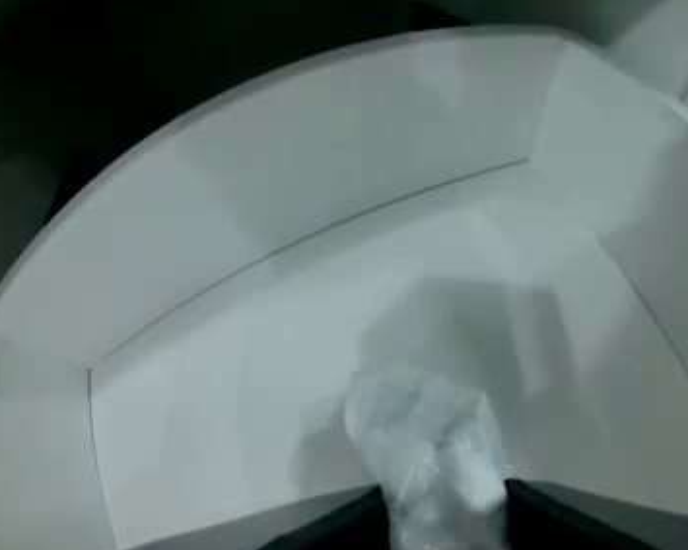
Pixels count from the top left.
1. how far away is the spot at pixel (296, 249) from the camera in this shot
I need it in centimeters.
16.0 centimeters
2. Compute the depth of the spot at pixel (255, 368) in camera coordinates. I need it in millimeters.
135 millimeters
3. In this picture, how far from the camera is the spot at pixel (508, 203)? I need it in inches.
5.6 inches
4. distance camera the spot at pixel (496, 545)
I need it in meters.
0.058 meters
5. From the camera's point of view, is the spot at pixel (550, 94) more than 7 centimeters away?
Yep
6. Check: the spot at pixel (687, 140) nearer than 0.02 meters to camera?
Nope
